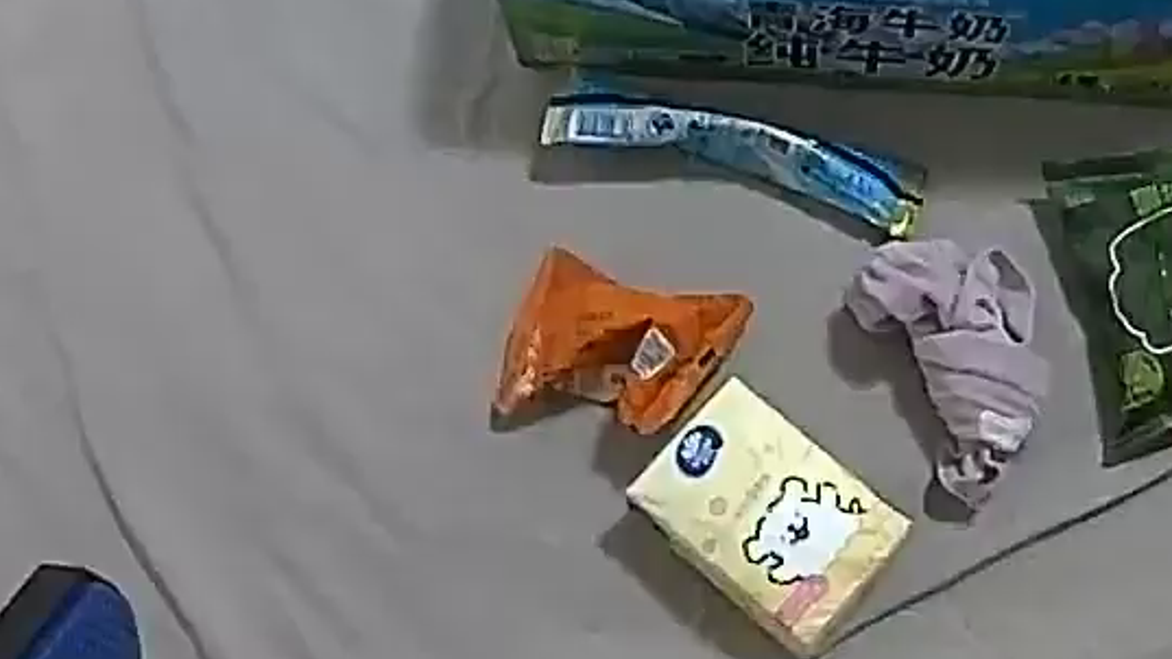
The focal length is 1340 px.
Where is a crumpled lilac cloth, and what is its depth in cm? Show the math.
Pixel: (959, 358)
Edges: (909, 240), (1021, 448)
Apparent span = sqrt((1021 - 909)**2 + (448 - 240)**2) = 236 px
Physical span ~ 9.0 cm
Distance from the camera = focal length * physical span / apparent span = 1340 * 9.0 / 236 = 51.1 cm
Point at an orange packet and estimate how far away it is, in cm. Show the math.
Pixel: (610, 363)
Edges: (509, 331), (715, 383)
Apparent span = sqrt((715 - 509)**2 + (383 - 331)**2) = 212 px
Physical span ~ 8.0 cm
Distance from the camera = focal length * physical span / apparent span = 1340 * 8.0 / 212 = 50.6 cm
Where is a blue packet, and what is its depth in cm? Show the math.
Pixel: (736, 156)
Edges: (548, 107), (920, 209)
Apparent span = sqrt((920 - 548)**2 + (209 - 107)**2) = 386 px
Physical span ~ 15.6 cm
Distance from the camera = focal length * physical span / apparent span = 1340 * 15.6 / 386 = 54.2 cm
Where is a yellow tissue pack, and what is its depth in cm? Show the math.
Pixel: (773, 537)
Edges: (671, 436), (861, 596)
Apparent span = sqrt((861 - 671)**2 + (596 - 436)**2) = 248 px
Physical span ~ 8.9 cm
Distance from the camera = focal length * physical span / apparent span = 1340 * 8.9 / 248 = 48.1 cm
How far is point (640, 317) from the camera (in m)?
0.50
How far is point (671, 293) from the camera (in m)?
0.51
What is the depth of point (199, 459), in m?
0.48
